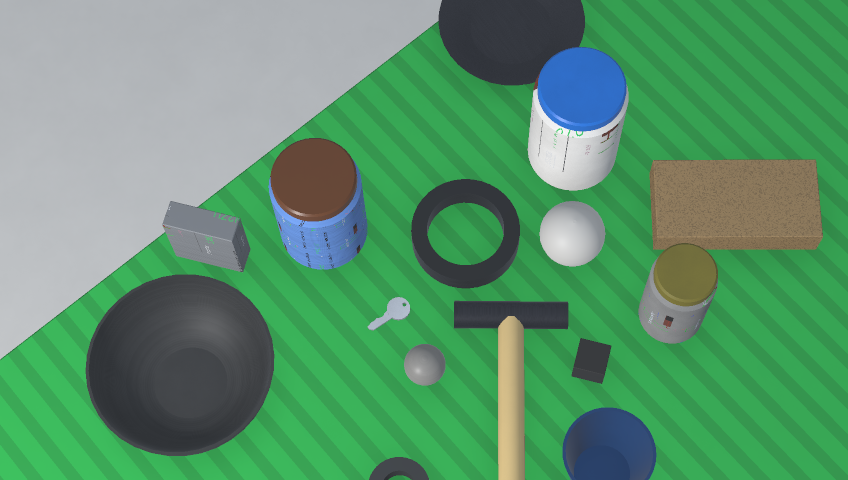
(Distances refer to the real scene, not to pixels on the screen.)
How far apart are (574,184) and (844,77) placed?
1.023ft

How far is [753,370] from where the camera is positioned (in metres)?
1.551

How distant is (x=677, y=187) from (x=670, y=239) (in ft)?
0.175

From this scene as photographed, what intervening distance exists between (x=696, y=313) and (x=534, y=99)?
0.250m

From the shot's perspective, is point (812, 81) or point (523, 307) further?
point (812, 81)

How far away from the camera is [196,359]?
5.123 feet

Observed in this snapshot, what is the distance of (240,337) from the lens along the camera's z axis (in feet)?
5.088

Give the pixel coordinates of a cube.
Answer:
(591, 360)

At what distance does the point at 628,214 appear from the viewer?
1612 mm

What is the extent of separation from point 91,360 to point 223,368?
0.130 meters

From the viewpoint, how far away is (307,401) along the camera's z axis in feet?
5.080

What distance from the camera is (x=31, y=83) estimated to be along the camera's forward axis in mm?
2419

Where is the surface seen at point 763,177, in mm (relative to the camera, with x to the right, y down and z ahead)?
(334, -61, 1586)

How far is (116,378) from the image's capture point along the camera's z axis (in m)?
1.533

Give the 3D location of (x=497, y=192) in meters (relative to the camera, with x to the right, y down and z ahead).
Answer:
(0.073, -0.047, 1.598)

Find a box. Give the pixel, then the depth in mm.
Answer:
(736, 204), 1576 mm

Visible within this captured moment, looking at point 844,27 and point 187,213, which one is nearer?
point 187,213

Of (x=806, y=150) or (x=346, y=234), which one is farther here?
(x=806, y=150)

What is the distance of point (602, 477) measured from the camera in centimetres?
151.2
